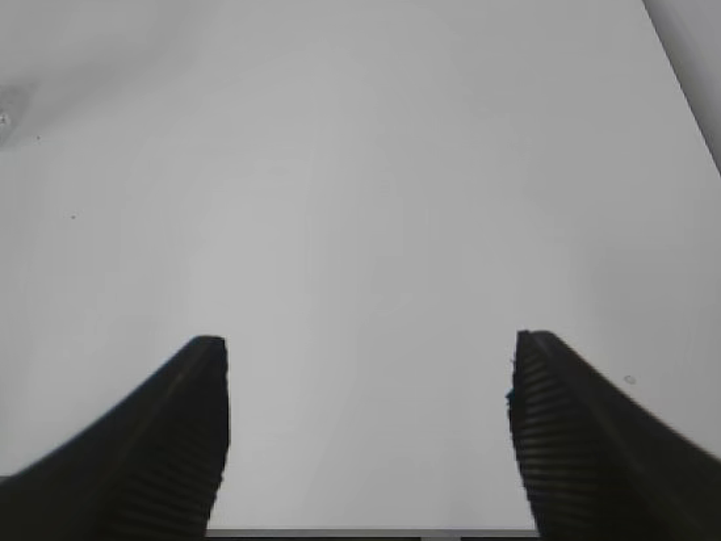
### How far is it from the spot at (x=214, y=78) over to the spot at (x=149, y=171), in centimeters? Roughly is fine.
11 cm.

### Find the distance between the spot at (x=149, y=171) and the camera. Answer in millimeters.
452 mm.

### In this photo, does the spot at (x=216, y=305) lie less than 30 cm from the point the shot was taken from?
Nope.

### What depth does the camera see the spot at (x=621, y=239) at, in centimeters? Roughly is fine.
45 cm.

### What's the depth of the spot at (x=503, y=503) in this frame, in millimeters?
341 mm.

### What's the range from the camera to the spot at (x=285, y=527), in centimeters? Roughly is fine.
33 cm.

